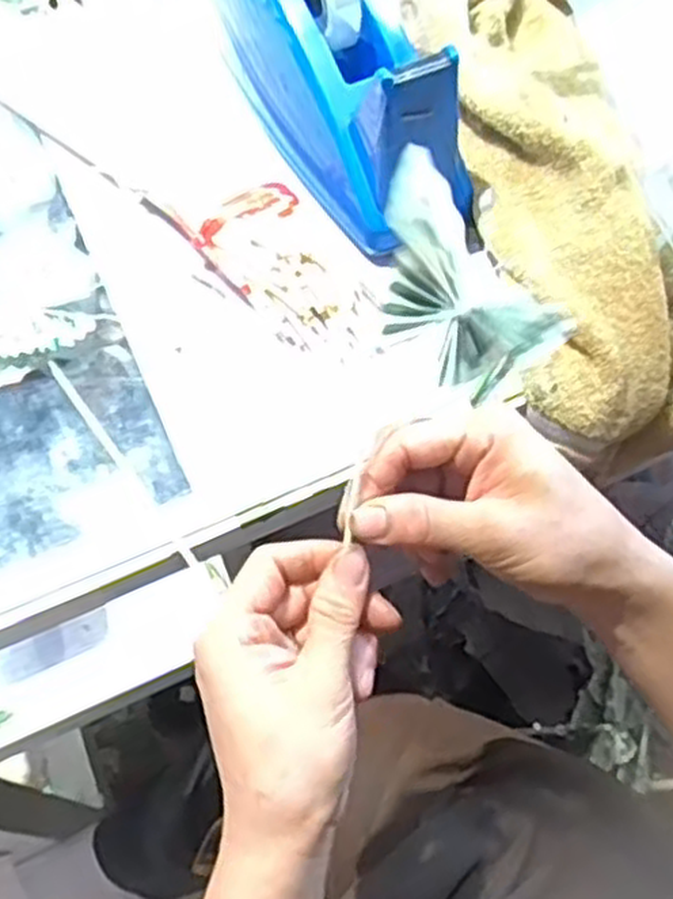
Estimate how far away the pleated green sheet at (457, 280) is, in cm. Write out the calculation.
Edge pixels: (399, 156), (559, 346)
Physical span ~ 9.9 cm
Apparent span = sqrt((559 - 399)**2 + (346 - 156)**2) = 248 px
Focal length ~ 860 px
Depth = focal length * physical span / apparent span = 860 * 9.9 / 248 = 34.3 cm
